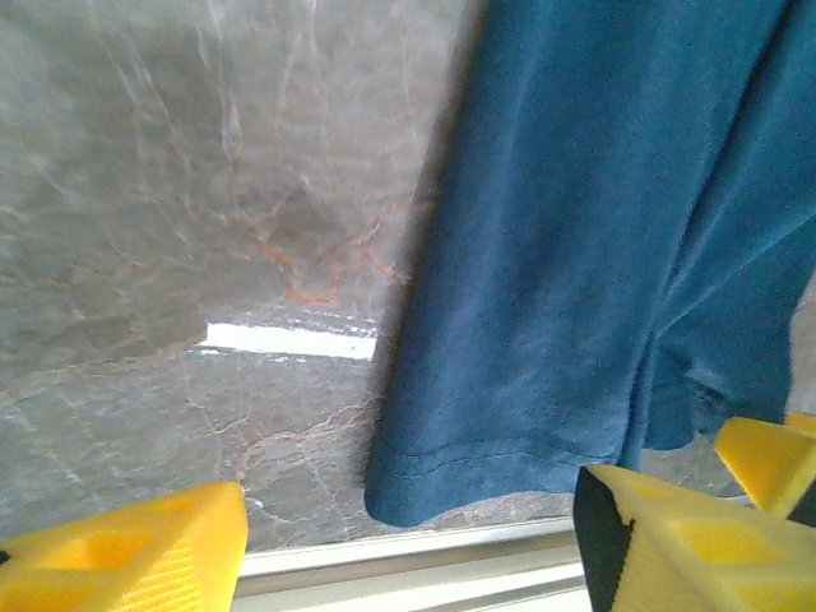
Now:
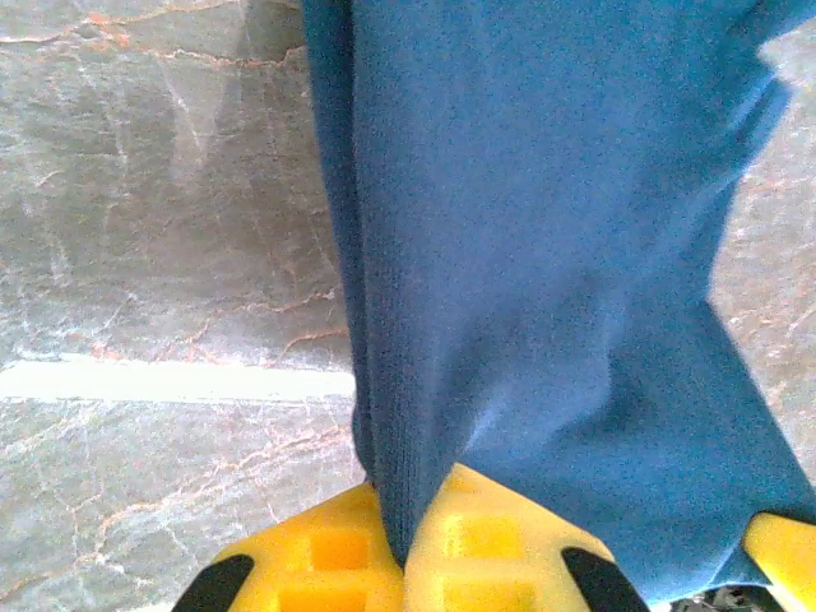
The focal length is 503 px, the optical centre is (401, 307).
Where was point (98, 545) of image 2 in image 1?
[240, 474]
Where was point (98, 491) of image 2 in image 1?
[246, 414]
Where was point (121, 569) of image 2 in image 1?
[260, 504]
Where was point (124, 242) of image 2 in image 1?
[303, 110]
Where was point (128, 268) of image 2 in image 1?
[304, 143]
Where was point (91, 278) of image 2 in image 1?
[263, 152]
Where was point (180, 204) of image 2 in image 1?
[369, 67]
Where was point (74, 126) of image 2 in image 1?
out of view
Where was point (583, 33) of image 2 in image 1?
out of view
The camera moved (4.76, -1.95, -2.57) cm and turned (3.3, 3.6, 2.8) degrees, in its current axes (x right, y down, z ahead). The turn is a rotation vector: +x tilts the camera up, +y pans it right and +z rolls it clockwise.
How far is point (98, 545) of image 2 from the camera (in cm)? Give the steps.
Same point in image 1: (240, 474)
Lens distortion: small
Without the rotation = (240, 474) rotated by (-3.3, -3.6, -2.8) degrees = (210, 520)
Disparity in x = 210 - 98 = 112 px
Pixels from centre = 210 - 401 = -191 px
Depth = (focal length * move right - pixels from centre * move ahead) / disparity = (503 * 4.76 - (-191) * (-2.57)) / 112 = (2394.28 - 490.87) / 112 = 1903.41 / 112 = 17.0 cm
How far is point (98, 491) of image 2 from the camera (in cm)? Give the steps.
Same point in image 1: (246, 414)
Lens distortion: small
Without the rotation = (246, 414) rotated by (-3.3, -3.6, -2.8) degrees = (214, 456)
Disparity in x = 214 - 98 = 116 px
Pixels from centre = 214 - 401 = -187 px
Depth = (focal length * move right - pixels from centre * move ahead) / disparity = (503 * 4.76 - (-187) * (-2.57)) / 116 = (2394.28 - 480.59) / 116 = 1913.69 / 116 = 16.5 cm
